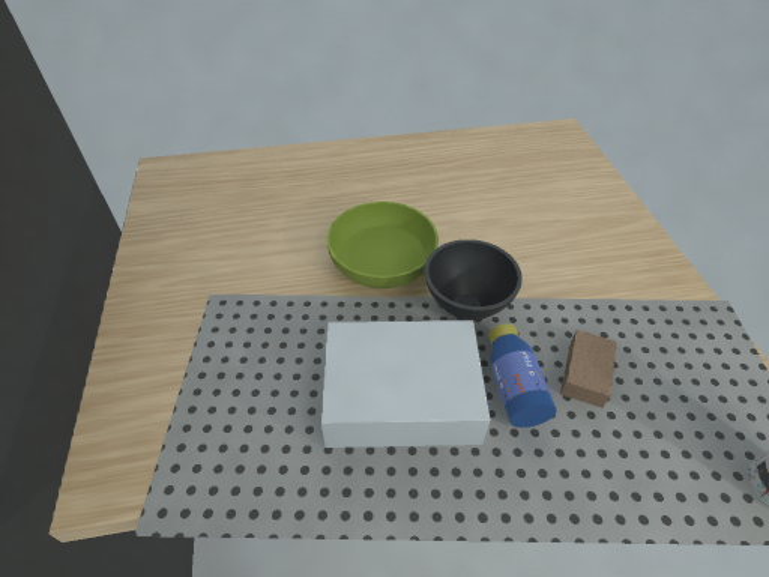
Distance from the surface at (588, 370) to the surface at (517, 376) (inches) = 3.3
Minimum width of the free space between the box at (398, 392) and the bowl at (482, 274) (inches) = 0.3
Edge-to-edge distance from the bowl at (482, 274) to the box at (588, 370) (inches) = 3.0
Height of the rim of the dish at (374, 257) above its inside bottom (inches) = 1.2
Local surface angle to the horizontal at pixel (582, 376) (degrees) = 1
